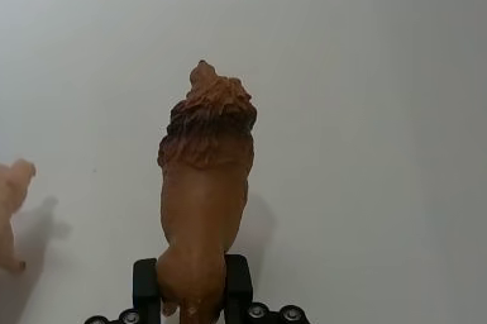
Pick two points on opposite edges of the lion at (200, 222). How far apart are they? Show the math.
Real size ≈ 2.6 cm
Endpoints: (161, 216), (239, 228)
Size in the image = √((239 - 161)² + (228 - 216)²) = 79 px
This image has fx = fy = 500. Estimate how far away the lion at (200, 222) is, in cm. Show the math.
Depth = focal length × real size / size in the image = 500 × 2.6 / 79 = 16.5 cm
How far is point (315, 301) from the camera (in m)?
0.205
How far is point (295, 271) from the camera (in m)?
0.214
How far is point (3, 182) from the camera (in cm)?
19.3
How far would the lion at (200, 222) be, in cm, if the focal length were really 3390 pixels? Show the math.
Depth = focal length × real size / size in the image = 3390 × 2.6 / 79 = 111.6 cm
